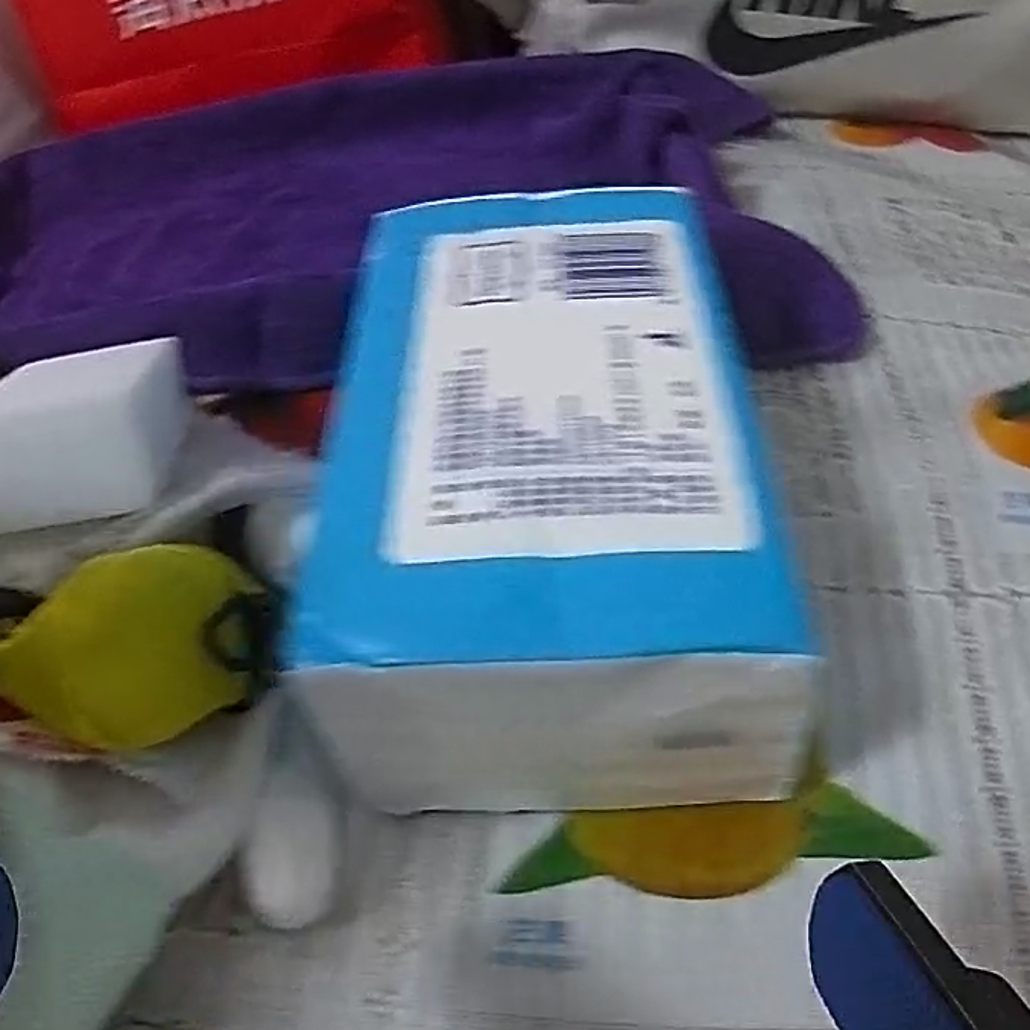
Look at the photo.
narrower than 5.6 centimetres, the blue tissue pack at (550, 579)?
no
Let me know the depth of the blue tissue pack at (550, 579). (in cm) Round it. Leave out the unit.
15
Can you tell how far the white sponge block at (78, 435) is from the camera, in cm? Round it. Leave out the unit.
20
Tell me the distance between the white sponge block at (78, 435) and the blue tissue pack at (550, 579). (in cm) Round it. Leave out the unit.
12
